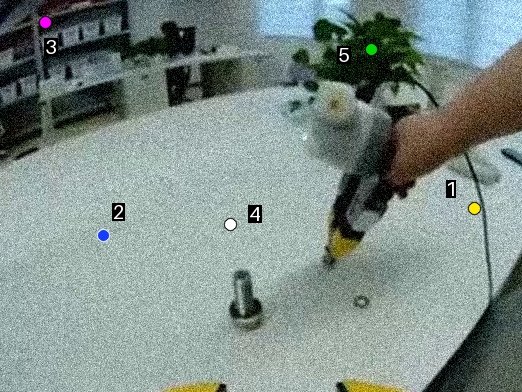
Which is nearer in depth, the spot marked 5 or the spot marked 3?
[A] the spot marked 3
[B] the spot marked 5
B
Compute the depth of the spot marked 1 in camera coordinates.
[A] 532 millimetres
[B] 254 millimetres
A
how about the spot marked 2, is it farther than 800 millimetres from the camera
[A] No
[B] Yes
A
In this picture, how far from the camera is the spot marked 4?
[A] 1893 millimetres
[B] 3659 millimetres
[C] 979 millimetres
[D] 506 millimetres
D
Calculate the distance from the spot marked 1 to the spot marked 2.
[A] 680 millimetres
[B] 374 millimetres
A
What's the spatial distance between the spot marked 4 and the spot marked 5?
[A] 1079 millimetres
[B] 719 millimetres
B
